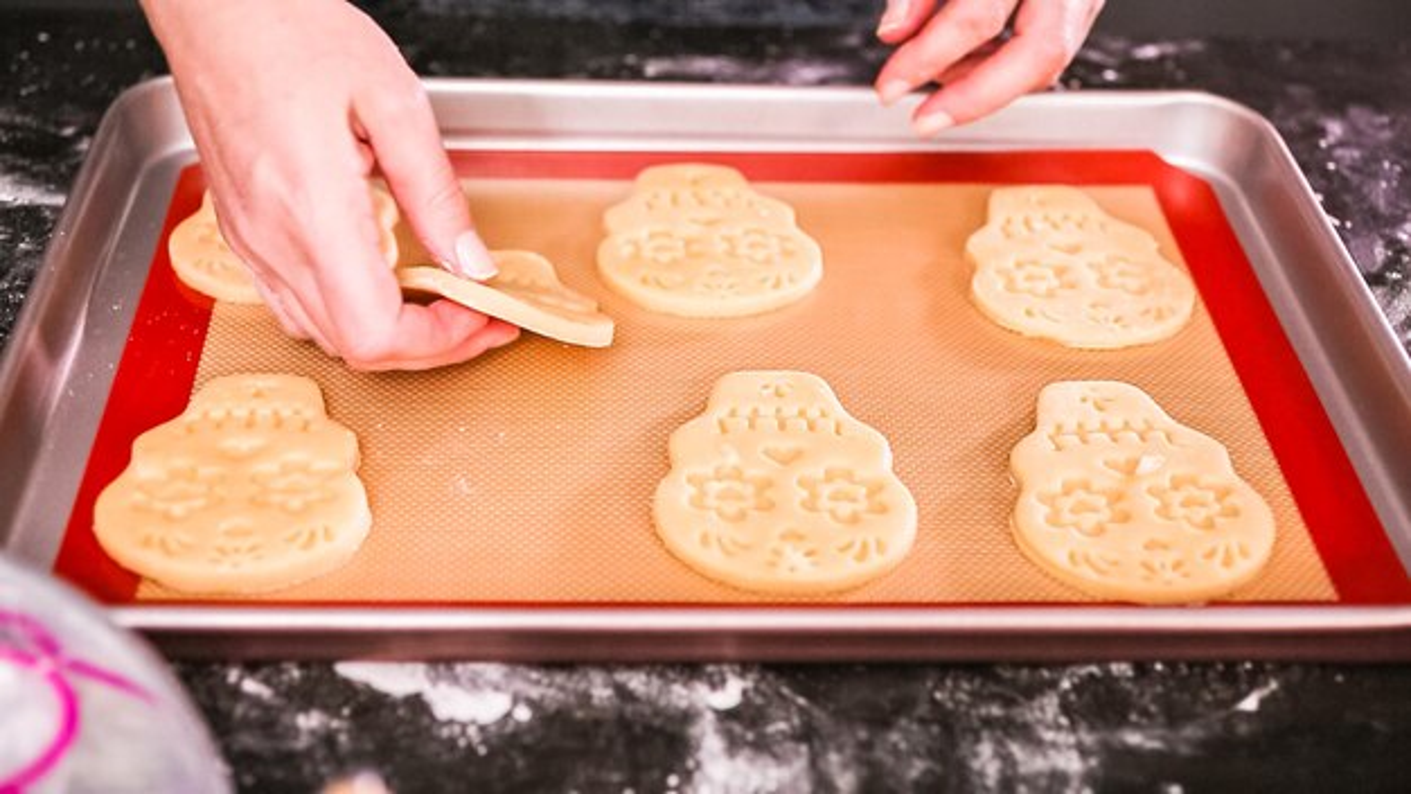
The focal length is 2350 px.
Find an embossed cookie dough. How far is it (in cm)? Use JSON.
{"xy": [237, 492], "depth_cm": 75.7}
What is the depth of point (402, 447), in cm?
79.1
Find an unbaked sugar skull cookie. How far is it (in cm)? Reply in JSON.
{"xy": [1134, 499], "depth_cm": 76.8}
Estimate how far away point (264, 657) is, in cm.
70.4
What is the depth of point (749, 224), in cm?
89.5
